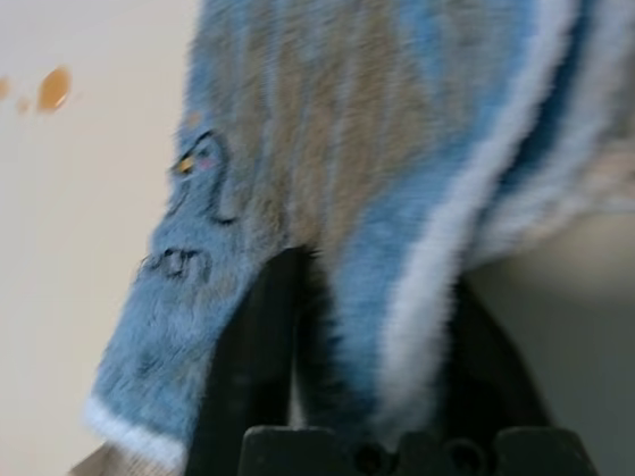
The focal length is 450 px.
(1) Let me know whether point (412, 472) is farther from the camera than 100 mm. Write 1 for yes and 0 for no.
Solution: 0
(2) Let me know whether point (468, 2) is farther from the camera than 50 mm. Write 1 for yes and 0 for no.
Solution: 1
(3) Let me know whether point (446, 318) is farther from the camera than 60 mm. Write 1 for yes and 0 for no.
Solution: 1
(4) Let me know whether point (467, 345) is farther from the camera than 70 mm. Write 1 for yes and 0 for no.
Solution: 1
